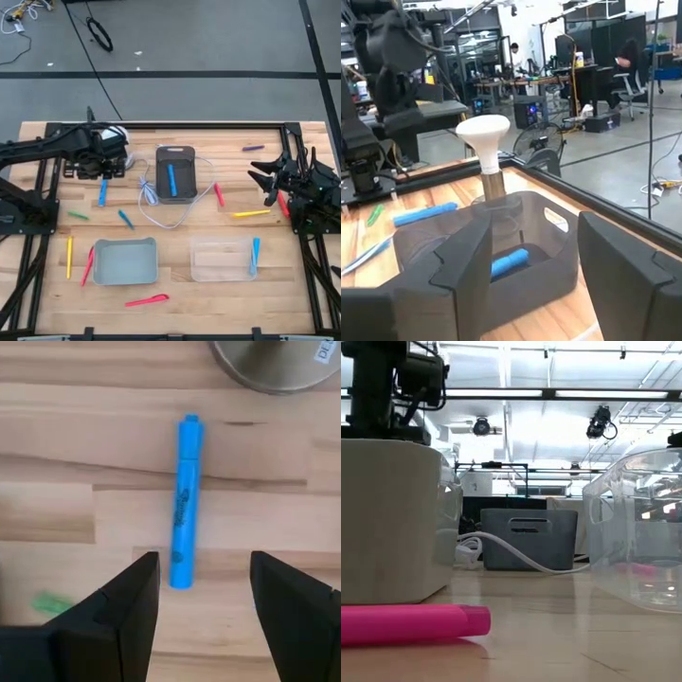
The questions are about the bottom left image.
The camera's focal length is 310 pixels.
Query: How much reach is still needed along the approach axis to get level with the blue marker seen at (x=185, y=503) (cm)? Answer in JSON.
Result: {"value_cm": 10.2}
